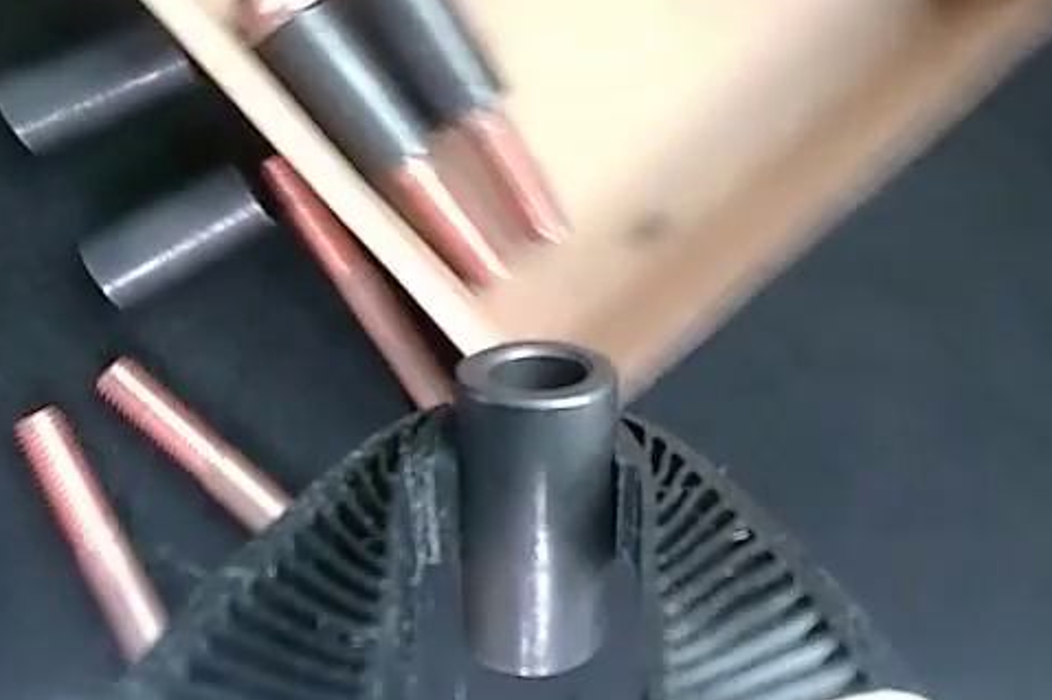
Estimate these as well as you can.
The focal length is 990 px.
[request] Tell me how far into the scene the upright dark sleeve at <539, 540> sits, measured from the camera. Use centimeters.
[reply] I'd say 12.0cm.
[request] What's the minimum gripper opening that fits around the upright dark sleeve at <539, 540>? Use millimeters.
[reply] 19mm wide.
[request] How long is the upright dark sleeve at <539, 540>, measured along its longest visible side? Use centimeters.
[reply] I make the upright dark sleeve at <539, 540> about 4.1cm.
